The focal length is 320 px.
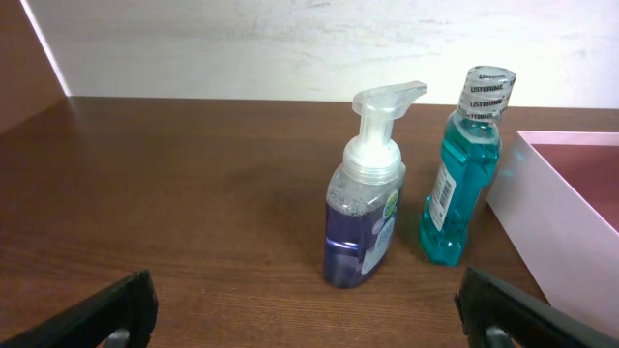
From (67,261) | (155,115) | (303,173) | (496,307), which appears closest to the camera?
(496,307)

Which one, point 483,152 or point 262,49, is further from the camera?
point 262,49

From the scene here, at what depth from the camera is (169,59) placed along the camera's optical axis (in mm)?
602

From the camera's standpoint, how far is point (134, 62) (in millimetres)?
611

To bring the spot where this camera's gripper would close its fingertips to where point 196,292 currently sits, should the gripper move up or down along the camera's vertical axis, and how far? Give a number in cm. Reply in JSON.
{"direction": "down", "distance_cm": 6.8}

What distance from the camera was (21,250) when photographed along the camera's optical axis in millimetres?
313

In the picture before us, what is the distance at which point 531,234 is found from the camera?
0.942ft

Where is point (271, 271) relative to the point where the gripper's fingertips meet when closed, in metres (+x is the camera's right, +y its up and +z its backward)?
(-0.036, -0.055, -0.194)

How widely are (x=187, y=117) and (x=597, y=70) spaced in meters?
0.728

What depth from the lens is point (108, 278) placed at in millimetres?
284

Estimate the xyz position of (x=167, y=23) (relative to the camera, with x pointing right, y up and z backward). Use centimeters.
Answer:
(-26.0, 27.4, -56.5)

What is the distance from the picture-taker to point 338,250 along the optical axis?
251 mm

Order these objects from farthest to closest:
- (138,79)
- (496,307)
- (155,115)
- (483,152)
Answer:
1. (138,79)
2. (155,115)
3. (483,152)
4. (496,307)

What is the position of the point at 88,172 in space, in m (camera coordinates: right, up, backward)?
(-0.306, 0.003, -0.427)

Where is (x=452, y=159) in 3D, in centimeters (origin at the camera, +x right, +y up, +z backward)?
(11.1, 1.2, -24.8)

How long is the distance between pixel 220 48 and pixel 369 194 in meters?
0.485

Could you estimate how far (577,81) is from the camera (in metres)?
0.556

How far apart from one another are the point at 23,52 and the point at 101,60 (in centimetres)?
12.1

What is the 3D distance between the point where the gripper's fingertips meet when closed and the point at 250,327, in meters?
0.179

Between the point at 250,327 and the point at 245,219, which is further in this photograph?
the point at 245,219

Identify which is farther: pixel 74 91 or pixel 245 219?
pixel 74 91

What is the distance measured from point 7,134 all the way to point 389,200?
0.645 m

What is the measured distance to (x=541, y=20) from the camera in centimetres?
50.9

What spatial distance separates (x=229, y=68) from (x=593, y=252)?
58.3cm

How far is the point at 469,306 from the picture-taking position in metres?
0.090

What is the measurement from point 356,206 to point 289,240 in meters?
0.119

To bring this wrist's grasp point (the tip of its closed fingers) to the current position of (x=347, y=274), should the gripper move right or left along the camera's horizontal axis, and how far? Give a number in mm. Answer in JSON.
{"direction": "right", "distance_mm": 31}
